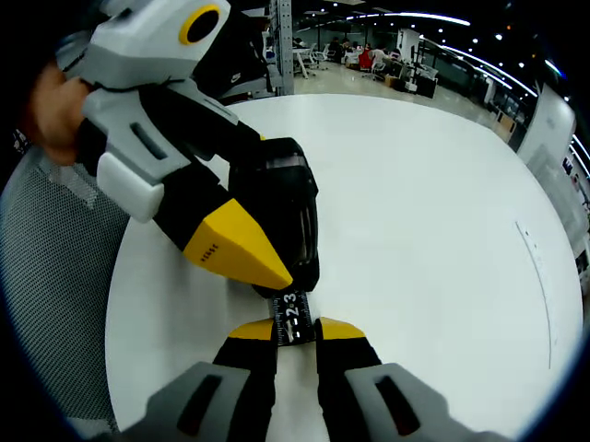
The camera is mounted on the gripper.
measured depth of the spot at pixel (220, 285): 14.1cm
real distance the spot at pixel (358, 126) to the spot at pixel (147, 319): 38.4cm
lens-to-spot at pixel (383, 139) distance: 26.4cm
